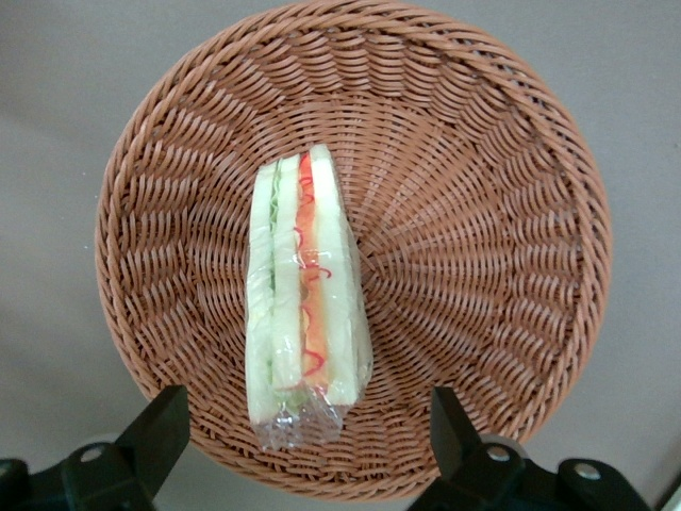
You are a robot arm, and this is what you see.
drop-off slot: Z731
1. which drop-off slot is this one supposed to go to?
It should go to slot Z731.
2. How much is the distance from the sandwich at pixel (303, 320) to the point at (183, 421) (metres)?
approx. 0.063 m
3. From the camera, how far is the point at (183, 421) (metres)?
approx. 0.145 m
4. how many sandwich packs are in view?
Just one
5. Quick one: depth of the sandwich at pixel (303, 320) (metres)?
approx. 0.184 m
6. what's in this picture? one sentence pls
A wrapped sandwich sits in a round woven basket, with black gripper fingers at the bottom of the frame.
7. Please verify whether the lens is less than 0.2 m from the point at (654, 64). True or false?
false
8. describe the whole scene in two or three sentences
A round reddish-brown woven basket sits on a plain grey surface, seen from above. Inside it, left of center, is a long sandwich in clear wrap with white bread and red and green filling. Two black gripper fingers come in from the bottom left and bottom right.
